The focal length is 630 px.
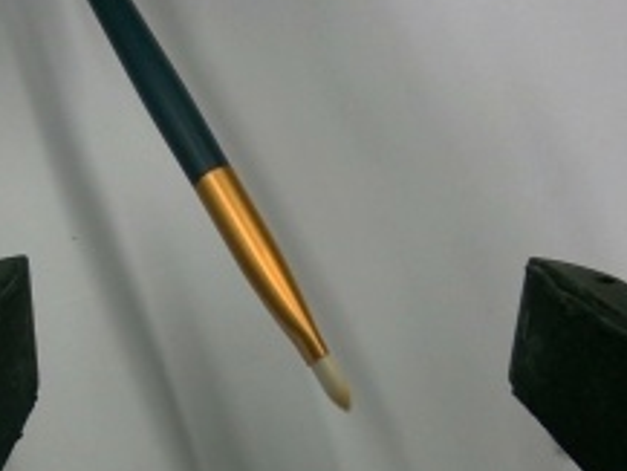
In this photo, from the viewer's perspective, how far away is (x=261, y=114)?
16.6 centimetres

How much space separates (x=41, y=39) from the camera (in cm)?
16.0

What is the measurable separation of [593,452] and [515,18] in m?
0.133

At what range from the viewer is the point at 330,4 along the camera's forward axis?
17.5 cm

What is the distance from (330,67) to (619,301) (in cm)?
10.8

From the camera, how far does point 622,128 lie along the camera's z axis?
0.181 metres

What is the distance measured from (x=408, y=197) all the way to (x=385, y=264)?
0.019m

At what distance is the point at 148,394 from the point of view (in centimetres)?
14.7

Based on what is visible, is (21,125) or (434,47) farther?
(434,47)

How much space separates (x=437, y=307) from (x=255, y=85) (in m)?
0.074

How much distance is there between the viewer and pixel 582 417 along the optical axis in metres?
0.086

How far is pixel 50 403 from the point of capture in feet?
0.469

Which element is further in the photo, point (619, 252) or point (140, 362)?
point (619, 252)

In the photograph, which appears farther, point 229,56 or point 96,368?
point 229,56

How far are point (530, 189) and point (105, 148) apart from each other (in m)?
0.111

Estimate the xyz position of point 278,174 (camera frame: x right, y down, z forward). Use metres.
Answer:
(-0.009, -0.016, 0.163)

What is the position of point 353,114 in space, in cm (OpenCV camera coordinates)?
(1.0, -3.2, 17.0)

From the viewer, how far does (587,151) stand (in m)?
0.178

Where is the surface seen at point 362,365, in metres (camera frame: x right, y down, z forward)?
(0.011, 0.032, 0.157)

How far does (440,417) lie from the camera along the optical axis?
0.158 meters
